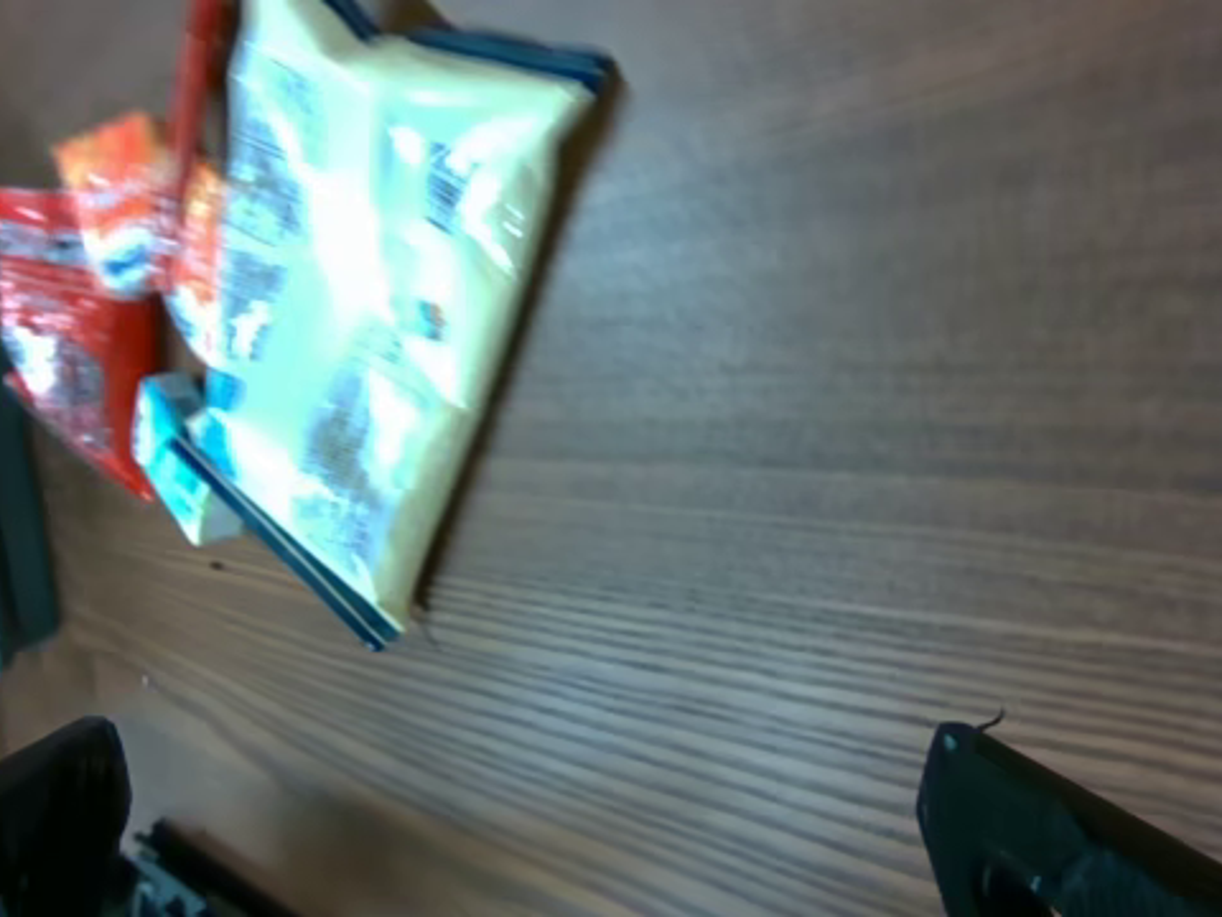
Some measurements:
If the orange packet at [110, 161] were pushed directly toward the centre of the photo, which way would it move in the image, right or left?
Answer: Right
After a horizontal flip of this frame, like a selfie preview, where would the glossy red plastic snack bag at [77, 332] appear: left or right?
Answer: Right
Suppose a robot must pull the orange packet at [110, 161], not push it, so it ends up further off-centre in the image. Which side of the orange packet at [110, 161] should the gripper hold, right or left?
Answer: Left
